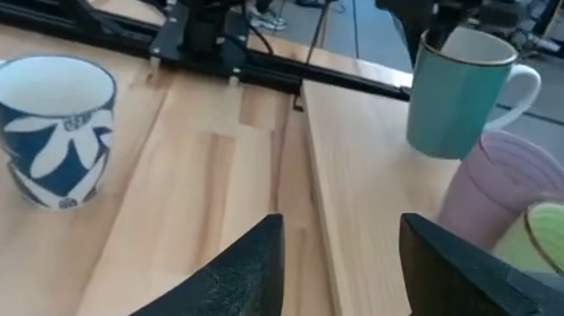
Tell me how far into the scene the surface at (0, 11) sits, measured from the camera. Report lengths in centimeters. Digits only. 56.1
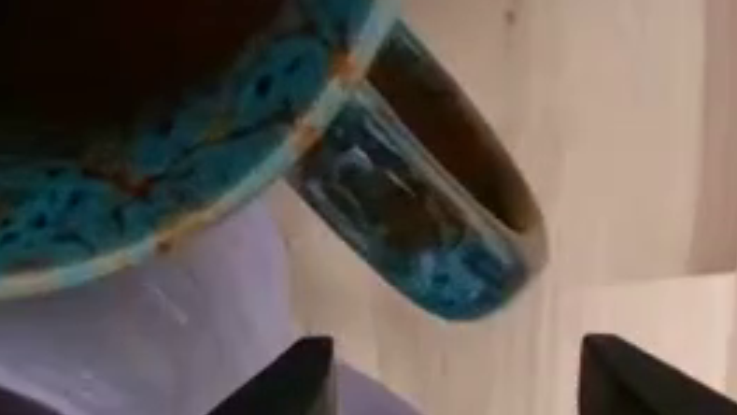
Tell me how far into the scene the surface at (657, 264) sits, measured from the camera. Report lengths in centimeters. Digits only. 22.4
